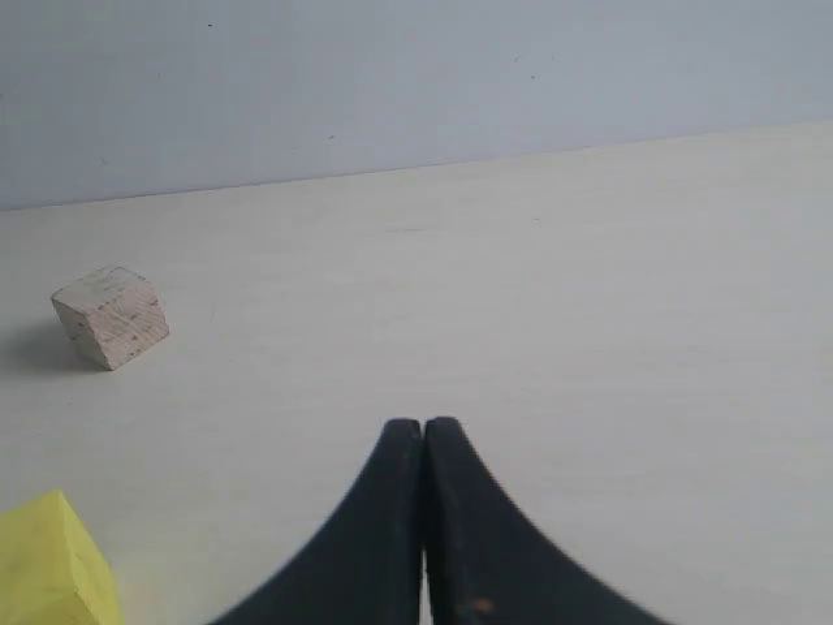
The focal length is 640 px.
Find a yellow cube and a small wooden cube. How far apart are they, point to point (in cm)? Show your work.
Yellow cube: at (54, 565), depth ≈ 24.5 cm
Small wooden cube: at (113, 317), depth ≈ 43.8 cm
Difference in the image plane ≈ 10.9 cm
Depth difference = 43.8 − 24.5 = 19.3 cm
Distance = √(difference in the image plane² + depth difference²) = √(10.9² + 19.3²) = 22.2 cm
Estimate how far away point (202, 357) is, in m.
0.449
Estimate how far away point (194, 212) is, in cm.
65.1
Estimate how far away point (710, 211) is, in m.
0.546
